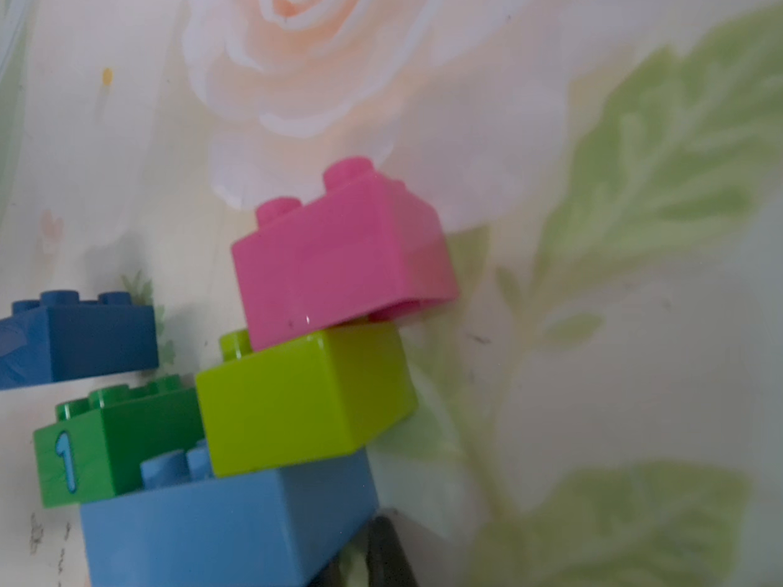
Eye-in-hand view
| est. length of the lime brick at <298, 401> | 0.043 m |
| the pink brick at <348, 257> distance to camera | 0.069 m |
| the lime brick at <298, 401> depth | 0.072 m |
